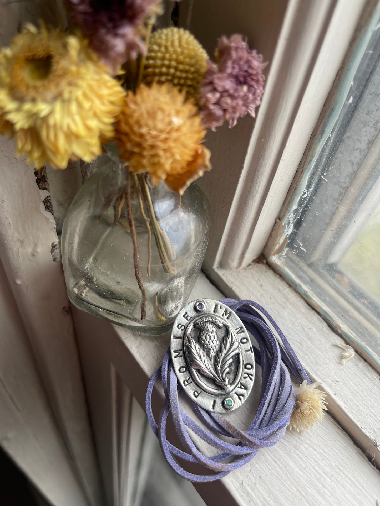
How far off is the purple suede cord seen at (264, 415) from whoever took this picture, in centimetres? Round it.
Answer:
20 cm
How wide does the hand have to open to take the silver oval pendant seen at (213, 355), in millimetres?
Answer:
33 mm
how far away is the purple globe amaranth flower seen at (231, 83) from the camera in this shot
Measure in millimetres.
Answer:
142 mm
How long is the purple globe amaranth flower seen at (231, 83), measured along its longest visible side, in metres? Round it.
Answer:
0.03 m
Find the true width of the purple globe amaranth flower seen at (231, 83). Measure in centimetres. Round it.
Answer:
2 cm
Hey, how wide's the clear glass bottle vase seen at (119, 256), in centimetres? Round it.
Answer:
7 cm
